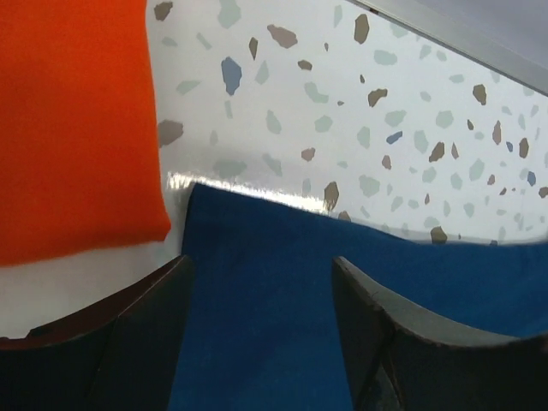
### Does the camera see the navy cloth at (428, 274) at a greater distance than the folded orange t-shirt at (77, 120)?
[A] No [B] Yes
B

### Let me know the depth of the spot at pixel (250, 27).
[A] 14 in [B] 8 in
B

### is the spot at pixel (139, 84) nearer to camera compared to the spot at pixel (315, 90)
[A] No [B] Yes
B

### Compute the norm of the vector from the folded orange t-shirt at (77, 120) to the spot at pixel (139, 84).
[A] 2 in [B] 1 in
B

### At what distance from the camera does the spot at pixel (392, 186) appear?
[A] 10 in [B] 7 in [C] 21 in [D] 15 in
A

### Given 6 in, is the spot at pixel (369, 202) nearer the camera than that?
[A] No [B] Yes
A

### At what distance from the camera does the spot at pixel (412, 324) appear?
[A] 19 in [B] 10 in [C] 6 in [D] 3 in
D

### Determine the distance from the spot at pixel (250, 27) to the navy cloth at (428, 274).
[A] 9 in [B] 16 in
A

